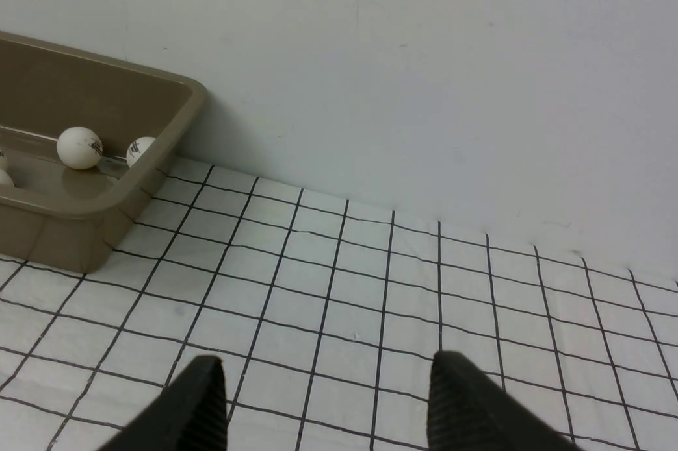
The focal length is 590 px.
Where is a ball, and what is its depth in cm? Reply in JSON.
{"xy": [78, 141], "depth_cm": 53.9}
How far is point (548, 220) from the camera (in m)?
0.575
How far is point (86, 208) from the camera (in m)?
0.392
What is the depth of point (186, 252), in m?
0.503
